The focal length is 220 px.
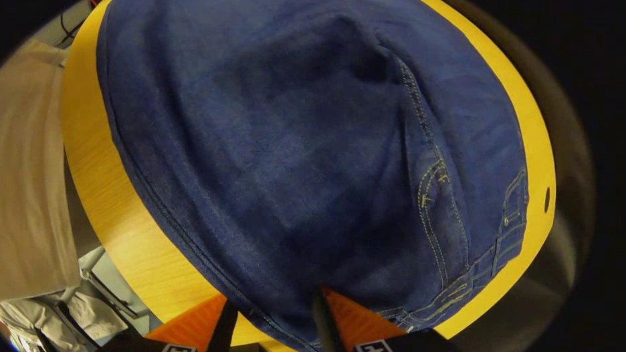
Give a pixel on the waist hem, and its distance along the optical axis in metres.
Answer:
(306, 340), 0.113 metres

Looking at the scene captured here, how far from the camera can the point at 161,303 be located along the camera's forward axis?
0.102 m

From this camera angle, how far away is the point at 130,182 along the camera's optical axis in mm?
95

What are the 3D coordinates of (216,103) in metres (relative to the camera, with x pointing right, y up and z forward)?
(-0.051, 0.048, 0.104)

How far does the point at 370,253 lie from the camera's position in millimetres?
122

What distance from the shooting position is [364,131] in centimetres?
11.6

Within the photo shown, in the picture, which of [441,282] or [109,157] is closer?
[109,157]

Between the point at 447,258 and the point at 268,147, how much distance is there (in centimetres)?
15.3

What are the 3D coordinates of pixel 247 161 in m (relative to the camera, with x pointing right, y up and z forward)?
(-0.034, 0.009, 0.108)

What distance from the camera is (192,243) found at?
0.100m

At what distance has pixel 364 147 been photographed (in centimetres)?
11.7

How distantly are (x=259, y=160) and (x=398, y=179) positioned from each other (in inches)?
3.17

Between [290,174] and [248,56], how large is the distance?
8.4 centimetres

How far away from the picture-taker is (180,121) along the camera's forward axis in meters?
0.100

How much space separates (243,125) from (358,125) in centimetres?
6.2

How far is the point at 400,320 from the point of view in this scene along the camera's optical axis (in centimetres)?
12.5
